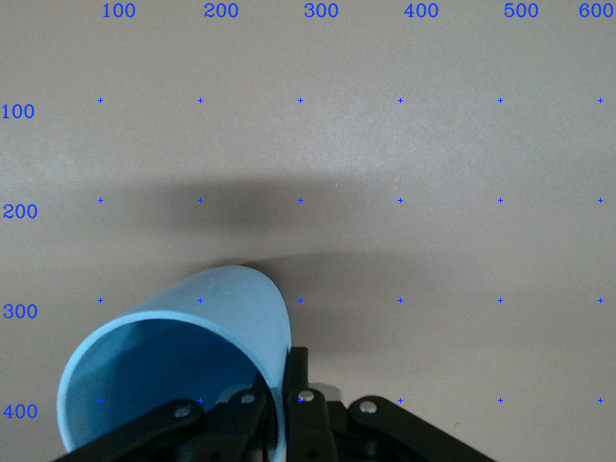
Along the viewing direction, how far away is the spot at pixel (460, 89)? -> ~21.1 centimeters
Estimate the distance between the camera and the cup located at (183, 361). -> ~18.8 centimeters
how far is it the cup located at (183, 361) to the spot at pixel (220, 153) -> ~11.7 centimeters
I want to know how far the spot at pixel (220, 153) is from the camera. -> ~21.9 centimeters
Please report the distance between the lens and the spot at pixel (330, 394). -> ~24.1 centimeters
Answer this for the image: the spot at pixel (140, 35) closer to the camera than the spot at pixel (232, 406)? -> no
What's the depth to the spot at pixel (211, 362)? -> ~20.2 centimeters
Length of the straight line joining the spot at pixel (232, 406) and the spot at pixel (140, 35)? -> ~20.5 centimeters
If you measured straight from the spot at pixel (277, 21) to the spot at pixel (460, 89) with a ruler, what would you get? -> ~11.0 centimeters
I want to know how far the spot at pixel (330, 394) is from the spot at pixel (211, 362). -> ~8.5 centimeters
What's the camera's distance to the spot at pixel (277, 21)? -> ~20.8 centimeters
